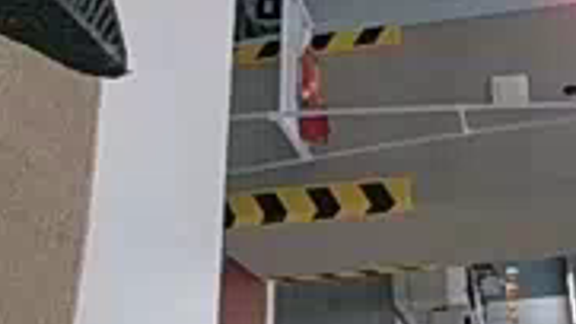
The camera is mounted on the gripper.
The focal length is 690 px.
<question>Let me know the depth of the point at (272, 179). Use feet.</question>
<answer>Around 8.0 feet</answer>
<question>Any idea how far the point at (167, 290) is from the point at (62, 179)? Use feet.</question>
<answer>Around 0.5 feet</answer>
<question>how much further back is the point at (548, 204) compared to the point at (62, 179)
Use feet.</question>
<answer>Around 6.0 feet</answer>
